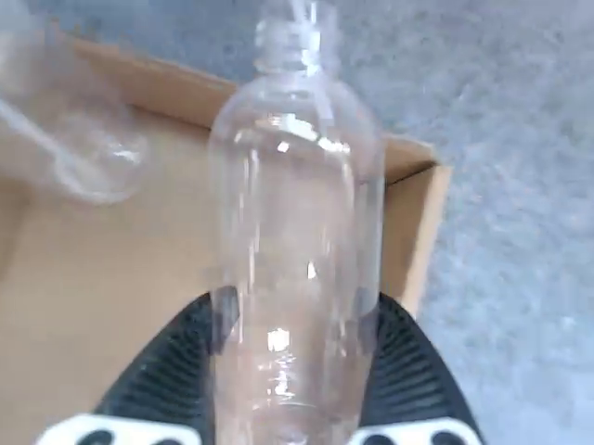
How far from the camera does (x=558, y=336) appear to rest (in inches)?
7.09

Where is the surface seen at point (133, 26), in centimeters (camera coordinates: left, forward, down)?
(7.6, 18.2, -8.5)

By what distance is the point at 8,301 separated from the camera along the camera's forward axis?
16.6cm

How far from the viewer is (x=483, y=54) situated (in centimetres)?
18.9

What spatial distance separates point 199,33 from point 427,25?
10.1cm

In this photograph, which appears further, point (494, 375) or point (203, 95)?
point (494, 375)

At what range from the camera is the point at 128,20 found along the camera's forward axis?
0.18 m

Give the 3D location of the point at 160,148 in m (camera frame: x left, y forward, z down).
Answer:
(0.061, 0.175, -0.031)

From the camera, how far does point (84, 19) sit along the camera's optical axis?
0.18 metres

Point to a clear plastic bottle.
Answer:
(295, 204)

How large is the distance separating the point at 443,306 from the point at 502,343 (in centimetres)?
3.0

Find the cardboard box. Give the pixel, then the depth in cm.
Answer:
[419,213], 14.1 cm

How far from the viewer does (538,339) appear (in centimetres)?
17.9

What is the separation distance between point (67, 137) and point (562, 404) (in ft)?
0.77

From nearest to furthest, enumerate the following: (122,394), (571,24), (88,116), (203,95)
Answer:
(122,394)
(203,95)
(88,116)
(571,24)

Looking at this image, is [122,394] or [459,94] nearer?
[122,394]

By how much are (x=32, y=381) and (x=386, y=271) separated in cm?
14.4

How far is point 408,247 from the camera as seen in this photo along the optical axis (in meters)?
0.14

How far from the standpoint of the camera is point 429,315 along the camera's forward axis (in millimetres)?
177
